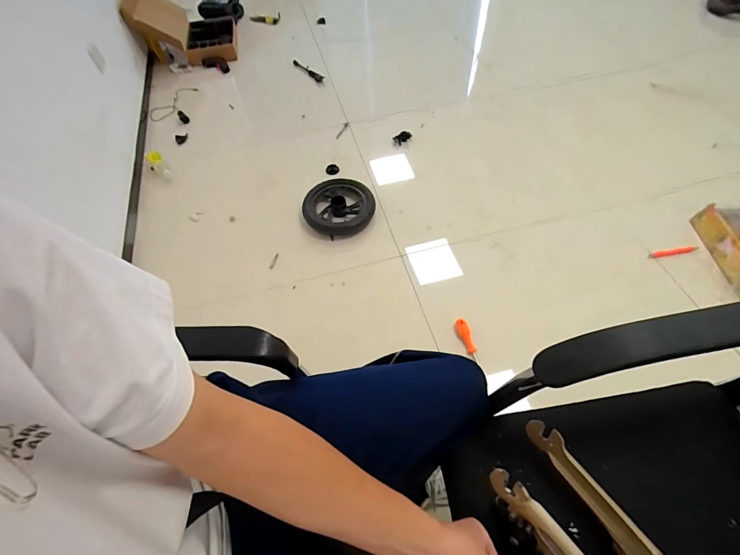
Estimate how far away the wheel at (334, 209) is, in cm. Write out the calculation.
Endpoints: (302, 208), (375, 208)
Real span: about 28.1 cm
Apparent span = 375 - 302 = 73 px
Focal length: about 370 px
Depth = focal length * real span / apparent span = 370 * 28.1 / 73 = 142.4 cm
